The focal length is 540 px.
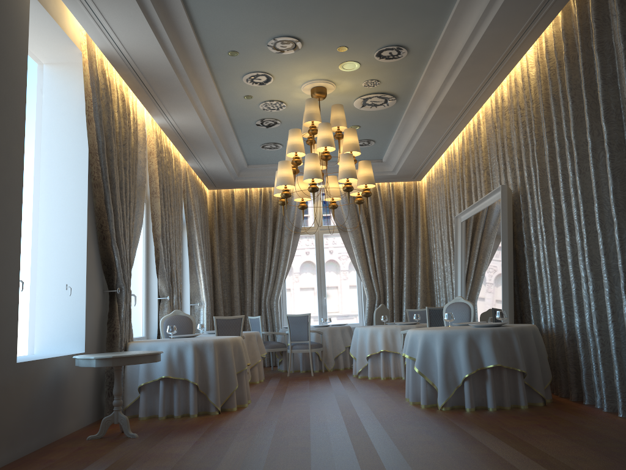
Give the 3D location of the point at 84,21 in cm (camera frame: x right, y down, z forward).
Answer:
(-230, -214, 544)

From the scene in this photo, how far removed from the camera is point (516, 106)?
281 inches

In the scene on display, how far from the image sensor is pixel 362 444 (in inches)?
171

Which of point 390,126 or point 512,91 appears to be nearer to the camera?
point 512,91

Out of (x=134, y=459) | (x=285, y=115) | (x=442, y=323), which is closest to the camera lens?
(x=134, y=459)

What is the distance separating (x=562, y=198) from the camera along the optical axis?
5.97 meters

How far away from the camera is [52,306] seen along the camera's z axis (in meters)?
5.85

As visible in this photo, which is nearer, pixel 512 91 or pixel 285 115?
pixel 512 91

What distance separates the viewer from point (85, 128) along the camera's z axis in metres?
6.15

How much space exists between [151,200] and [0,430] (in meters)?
4.74

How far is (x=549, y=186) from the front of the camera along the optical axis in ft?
20.4

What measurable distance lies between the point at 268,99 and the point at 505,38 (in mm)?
3527

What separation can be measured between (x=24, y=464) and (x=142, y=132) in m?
4.97

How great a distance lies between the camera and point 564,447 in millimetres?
3981

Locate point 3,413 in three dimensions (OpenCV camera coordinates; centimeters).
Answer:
(-240, 138, 421)

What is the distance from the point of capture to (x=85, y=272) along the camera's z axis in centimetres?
591

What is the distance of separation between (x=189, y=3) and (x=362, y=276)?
7694 mm

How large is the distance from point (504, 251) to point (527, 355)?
5.15 ft

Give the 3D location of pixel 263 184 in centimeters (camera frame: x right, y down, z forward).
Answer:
(-113, -114, 1230)

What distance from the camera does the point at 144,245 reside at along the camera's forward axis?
870cm

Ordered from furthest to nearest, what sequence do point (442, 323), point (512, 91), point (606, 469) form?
point (442, 323), point (512, 91), point (606, 469)

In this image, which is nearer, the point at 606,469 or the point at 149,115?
the point at 606,469

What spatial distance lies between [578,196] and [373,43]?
300 centimetres
